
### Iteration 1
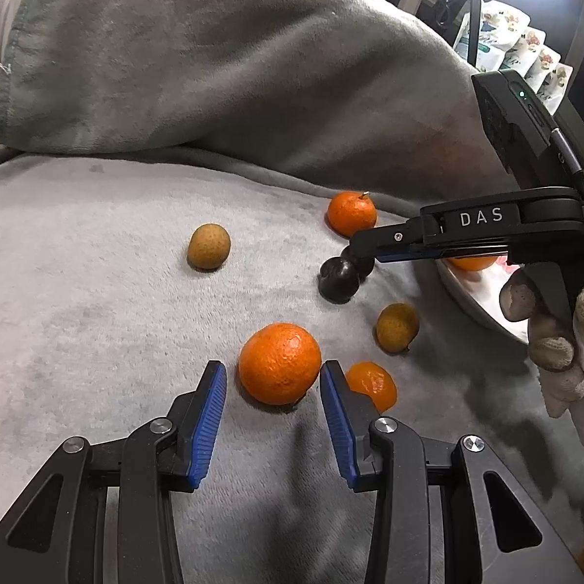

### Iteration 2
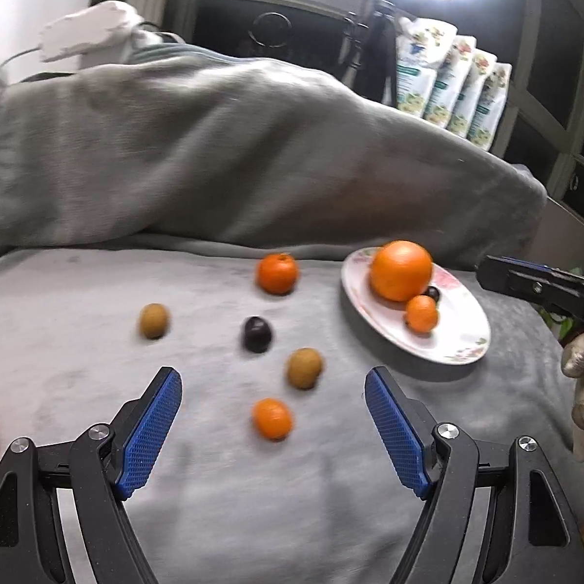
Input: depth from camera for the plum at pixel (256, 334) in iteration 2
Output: 9.0 inches

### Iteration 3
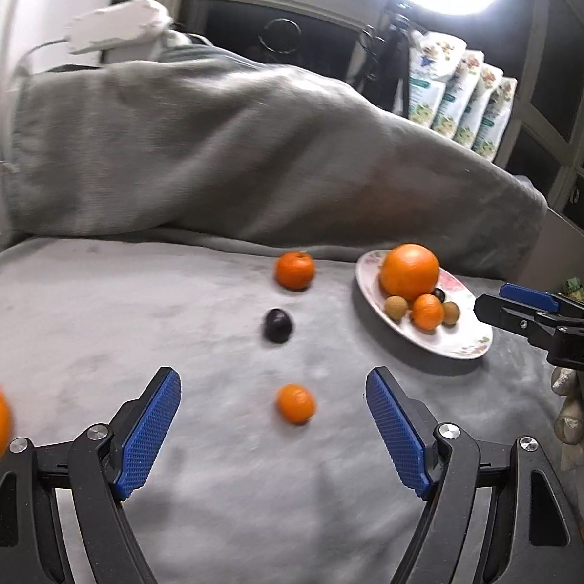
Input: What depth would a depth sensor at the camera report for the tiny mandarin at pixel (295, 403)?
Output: 7.4 inches
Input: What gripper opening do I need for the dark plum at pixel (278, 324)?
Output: 1.0 inches

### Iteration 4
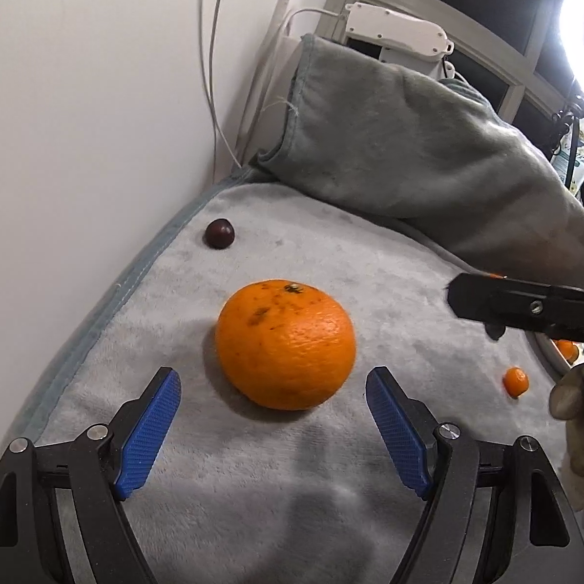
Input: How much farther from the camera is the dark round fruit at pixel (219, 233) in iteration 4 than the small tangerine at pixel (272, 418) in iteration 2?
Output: 2.0 inches
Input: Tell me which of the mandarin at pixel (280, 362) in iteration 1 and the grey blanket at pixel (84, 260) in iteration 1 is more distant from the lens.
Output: the grey blanket
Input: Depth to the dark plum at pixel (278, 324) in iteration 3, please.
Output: 9.5 inches
